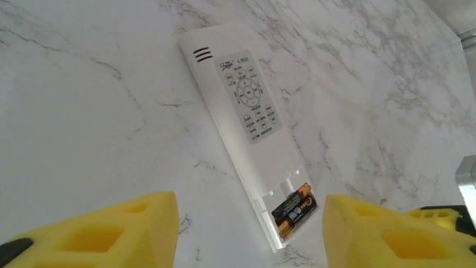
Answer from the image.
Question: Range to the white remote control?
[A] 21 centimetres [B] 46 centimetres
Answer: A

